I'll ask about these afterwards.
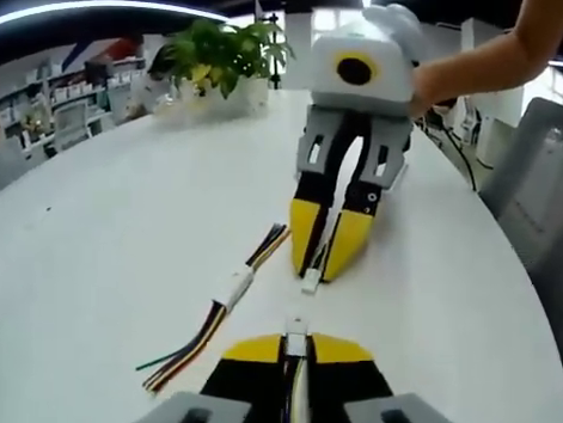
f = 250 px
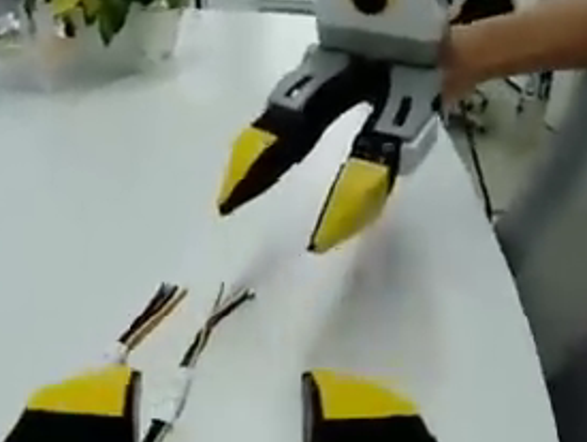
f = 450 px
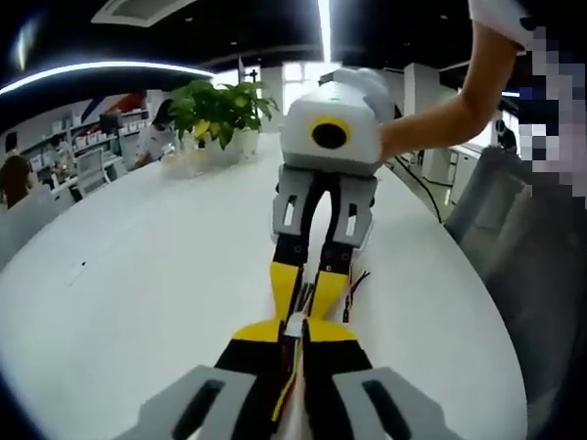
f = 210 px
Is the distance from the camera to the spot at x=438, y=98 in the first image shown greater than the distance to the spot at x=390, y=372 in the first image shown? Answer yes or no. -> Yes.
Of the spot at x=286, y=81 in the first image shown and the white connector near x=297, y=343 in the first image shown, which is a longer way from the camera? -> spot at x=286, y=81 in the first image shown
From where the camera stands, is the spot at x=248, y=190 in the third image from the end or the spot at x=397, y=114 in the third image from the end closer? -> spot at x=397, y=114 in the third image from the end
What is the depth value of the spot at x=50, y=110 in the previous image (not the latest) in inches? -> 21.6
